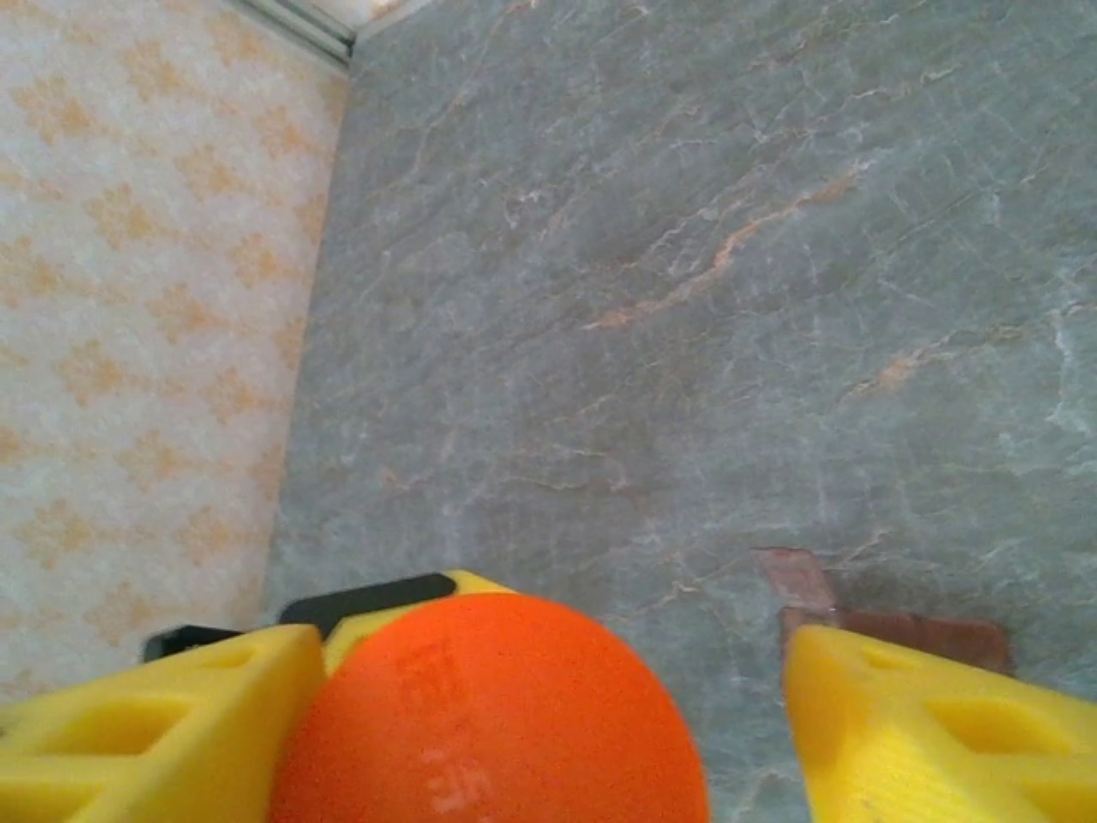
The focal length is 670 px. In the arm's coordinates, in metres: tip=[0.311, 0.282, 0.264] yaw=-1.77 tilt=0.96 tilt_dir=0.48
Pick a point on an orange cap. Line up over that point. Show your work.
Orange cap: at (489, 720)
Where the gripper would land: (558, 658)
Offset right in the image ≈ 0.002 m
Offset up in the image ≈ -0.006 m
Image right, in the arm's axes = (cos(yaw), sin(yaw)) = (cos(-1.77), sin(-1.77)) = (-0.198, -0.980)
Image up, in the arm's axes = (-sin(yaw), cos(yaw)) = (0.980, -0.198)
Move = offset right × image right + offset up × image up = 0.002 × (-0.198, -0.980) + (-0.006) × (0.980, -0.198) = (-0.006, -0.001) m
Goal = tip + move = (0.311, 0.282) + (-0.006, -0.001) = (0.305, 0.281) m
Distance to move = √((-0.006)² + (-0.001)²) = 0.006 m
Lined up to begin with (within 0.02 m)? 0.006 < 0.02, so yes
